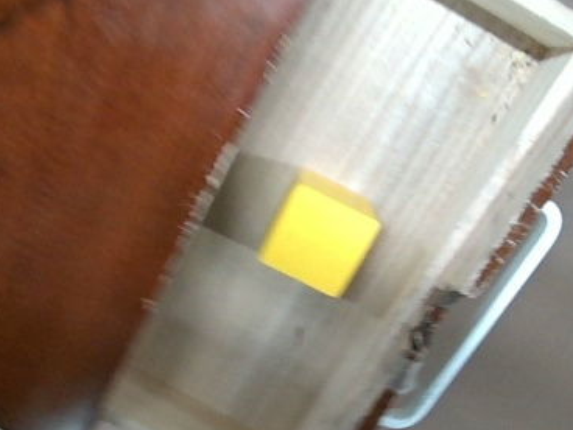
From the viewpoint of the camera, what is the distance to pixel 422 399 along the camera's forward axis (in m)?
0.370

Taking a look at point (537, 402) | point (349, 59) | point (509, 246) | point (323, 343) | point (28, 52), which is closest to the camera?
point (28, 52)

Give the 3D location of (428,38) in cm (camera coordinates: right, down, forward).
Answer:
(7.9, -9.8, 34.3)

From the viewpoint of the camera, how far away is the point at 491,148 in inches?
13.49

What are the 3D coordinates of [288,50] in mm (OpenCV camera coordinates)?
(1, -94, 348)

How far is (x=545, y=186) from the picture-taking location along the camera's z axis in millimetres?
295

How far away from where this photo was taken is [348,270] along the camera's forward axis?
328 mm

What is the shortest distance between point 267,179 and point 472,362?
26.6 centimetres

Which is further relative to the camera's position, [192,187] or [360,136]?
[360,136]

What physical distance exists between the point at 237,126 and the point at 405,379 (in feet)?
0.527

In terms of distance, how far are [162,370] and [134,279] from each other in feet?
0.422

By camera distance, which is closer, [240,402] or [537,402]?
[240,402]

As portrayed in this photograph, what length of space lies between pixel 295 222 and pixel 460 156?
0.109 metres

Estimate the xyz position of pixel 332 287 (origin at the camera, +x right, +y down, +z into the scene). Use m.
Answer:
(0.025, 0.039, 0.330)

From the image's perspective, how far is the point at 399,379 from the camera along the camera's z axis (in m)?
0.323

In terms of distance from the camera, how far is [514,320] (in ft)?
1.651

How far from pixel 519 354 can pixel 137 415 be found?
0.320 m

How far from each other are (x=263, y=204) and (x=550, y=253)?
25.3 centimetres

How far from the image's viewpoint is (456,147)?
35.7 cm

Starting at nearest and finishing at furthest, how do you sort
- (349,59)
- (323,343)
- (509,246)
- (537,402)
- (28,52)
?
(28,52) → (509,246) → (349,59) → (323,343) → (537,402)

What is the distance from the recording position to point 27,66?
272 mm

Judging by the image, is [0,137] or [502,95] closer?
[0,137]

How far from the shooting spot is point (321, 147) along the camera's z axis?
36.0 centimetres
